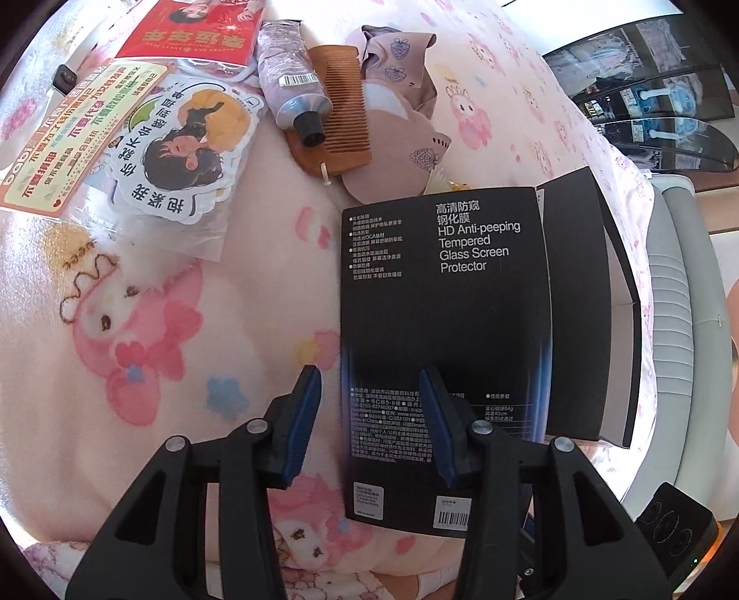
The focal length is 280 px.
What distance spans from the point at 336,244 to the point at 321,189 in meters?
0.033

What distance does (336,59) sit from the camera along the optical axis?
0.473ft

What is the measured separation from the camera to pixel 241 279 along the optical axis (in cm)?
12.0

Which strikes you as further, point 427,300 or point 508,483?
point 427,300

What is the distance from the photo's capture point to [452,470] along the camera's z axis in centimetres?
6.5

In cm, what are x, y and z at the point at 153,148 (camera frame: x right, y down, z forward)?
(-9.0, -6.4, 8.0)

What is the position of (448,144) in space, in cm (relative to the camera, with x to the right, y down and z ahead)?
(5.6, -11.0, 17.0)

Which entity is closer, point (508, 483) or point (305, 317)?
point (508, 483)

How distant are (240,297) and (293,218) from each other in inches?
1.92

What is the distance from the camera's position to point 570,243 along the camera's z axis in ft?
0.606

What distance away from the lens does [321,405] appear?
135 mm

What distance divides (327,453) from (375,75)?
0.806ft

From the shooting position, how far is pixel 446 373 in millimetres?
111

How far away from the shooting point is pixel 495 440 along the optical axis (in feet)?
0.226

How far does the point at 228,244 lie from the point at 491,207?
0.388 ft

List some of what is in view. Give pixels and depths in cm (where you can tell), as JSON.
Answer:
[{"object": "red packet", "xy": [199, 27]}, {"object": "tube", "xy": [290, 87], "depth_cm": 11.3}, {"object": "sticker bag", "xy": [175, 138], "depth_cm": 8.8}, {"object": "comb", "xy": [342, 106], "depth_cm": 14.4}]

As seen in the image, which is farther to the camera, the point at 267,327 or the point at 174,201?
the point at 267,327

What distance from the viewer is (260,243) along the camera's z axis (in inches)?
4.99
